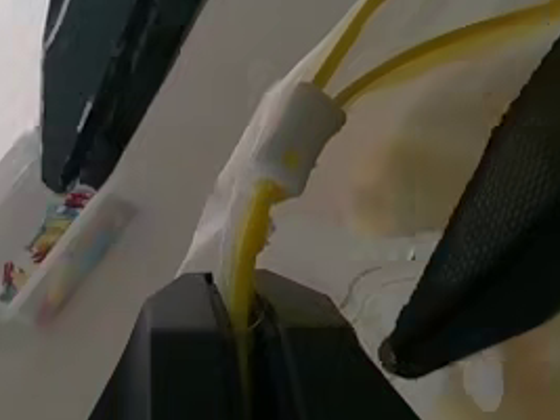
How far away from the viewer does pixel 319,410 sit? 6.9 cm, roughly.
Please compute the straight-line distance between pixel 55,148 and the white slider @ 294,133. I'd say 2.7 cm.
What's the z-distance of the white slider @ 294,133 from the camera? Looks like 9.4 cm.
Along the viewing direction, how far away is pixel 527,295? About 9.3 cm.
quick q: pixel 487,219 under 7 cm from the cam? no
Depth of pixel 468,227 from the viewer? Pixel 468,227 sits about 9.5 cm away.
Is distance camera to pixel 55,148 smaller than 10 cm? yes
